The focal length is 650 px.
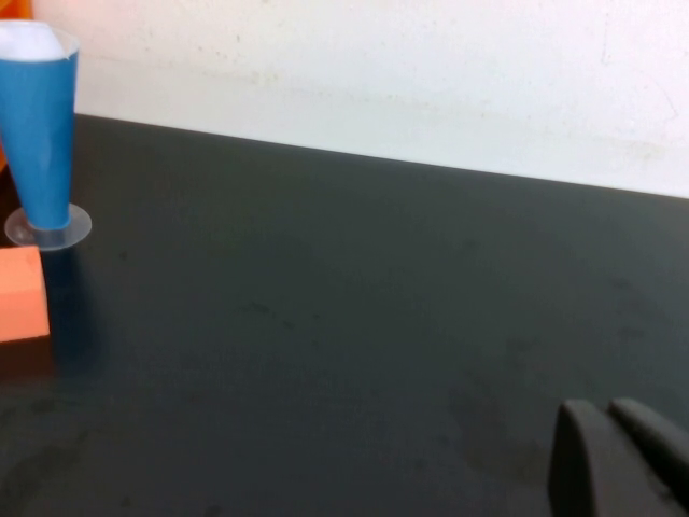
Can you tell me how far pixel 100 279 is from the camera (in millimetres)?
420

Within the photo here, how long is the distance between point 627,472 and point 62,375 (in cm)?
33.2

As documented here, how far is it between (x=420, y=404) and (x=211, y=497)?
13.4cm

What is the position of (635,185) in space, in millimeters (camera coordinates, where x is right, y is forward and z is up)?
(283, 635, 84)

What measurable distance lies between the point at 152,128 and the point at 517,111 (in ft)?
1.046

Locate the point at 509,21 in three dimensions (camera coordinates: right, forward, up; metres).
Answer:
(0.134, 0.528, 0.202)

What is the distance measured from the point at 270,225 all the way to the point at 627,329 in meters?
0.274

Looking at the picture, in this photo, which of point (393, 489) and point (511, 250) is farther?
point (511, 250)

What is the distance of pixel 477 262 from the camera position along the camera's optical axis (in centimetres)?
50.9

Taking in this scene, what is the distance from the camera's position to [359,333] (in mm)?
426

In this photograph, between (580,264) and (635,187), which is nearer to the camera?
(580,264)

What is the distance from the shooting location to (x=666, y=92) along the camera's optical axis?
1.875 feet

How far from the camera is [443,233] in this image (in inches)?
20.86

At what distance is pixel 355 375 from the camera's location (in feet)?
1.307

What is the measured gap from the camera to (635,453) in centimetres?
9.5

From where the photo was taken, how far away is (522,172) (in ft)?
2.038

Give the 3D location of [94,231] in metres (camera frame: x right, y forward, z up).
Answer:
(-0.171, 0.454, 0.029)

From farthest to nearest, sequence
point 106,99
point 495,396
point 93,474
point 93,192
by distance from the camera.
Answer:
point 106,99 → point 93,192 → point 495,396 → point 93,474

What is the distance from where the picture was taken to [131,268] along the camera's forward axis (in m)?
0.433

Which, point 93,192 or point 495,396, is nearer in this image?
point 495,396

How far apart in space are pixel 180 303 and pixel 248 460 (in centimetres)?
12.2

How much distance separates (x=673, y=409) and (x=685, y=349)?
0.067m

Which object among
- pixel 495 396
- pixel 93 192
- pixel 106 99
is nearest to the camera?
pixel 495 396
